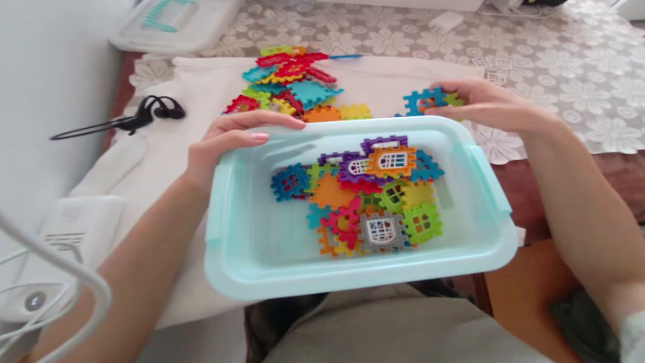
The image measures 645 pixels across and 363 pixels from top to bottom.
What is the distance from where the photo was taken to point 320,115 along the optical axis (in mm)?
359

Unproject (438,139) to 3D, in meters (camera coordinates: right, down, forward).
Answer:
(0.128, -0.061, 0.274)

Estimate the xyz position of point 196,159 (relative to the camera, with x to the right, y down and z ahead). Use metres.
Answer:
(-0.109, -0.028, 0.250)

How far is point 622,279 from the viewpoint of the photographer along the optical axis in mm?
275

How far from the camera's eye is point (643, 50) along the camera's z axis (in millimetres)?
398

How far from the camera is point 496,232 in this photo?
219 mm

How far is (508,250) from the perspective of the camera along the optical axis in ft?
0.68

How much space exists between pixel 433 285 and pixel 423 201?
33.0 centimetres

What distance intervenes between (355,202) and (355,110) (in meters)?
0.19

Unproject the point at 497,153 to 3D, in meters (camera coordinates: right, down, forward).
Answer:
(0.257, -0.053, 0.361)

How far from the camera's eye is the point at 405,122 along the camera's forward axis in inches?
10.10

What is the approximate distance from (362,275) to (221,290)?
0.10 m

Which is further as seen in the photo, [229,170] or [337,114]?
[337,114]

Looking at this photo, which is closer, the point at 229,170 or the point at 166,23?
the point at 229,170

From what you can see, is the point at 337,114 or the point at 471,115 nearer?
the point at 471,115

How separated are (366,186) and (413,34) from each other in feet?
1.36

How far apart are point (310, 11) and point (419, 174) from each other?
0.49 meters

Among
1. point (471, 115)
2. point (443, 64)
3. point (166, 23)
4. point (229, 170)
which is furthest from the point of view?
point (166, 23)

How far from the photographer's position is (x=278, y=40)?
437mm

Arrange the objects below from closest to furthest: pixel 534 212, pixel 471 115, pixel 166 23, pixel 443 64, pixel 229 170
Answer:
1. pixel 229 170
2. pixel 471 115
3. pixel 534 212
4. pixel 443 64
5. pixel 166 23

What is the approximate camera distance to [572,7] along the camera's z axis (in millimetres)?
434

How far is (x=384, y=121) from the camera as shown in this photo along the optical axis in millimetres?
259

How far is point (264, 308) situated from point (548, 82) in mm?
718
